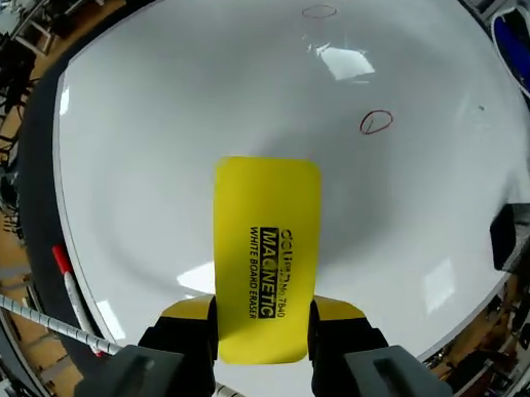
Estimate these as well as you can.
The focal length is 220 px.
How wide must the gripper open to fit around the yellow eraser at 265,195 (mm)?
Somewhere near 43 mm.
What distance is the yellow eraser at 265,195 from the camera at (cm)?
Roughly 9.0 cm.
